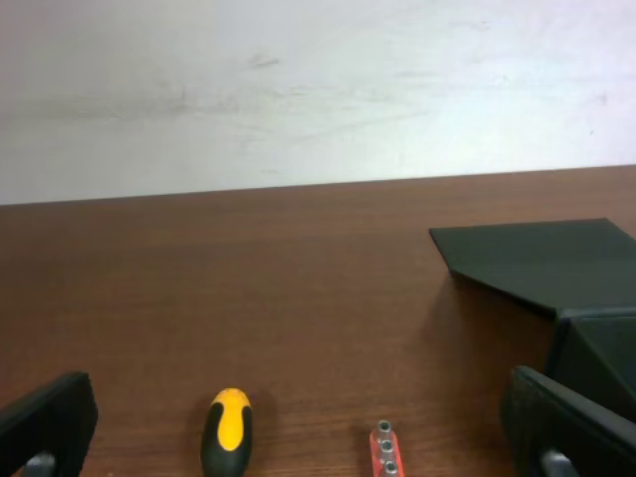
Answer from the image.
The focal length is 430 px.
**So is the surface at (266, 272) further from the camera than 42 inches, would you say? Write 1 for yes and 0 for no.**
0

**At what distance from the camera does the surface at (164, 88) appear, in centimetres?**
Somewhere near 54.0 centimetres.

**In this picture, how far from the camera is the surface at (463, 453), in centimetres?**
26.2 centimetres.

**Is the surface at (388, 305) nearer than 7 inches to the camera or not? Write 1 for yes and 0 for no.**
0

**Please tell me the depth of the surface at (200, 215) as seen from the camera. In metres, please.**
Close to 0.553 metres.

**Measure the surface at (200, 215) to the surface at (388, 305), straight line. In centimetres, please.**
I get 28.6 centimetres.

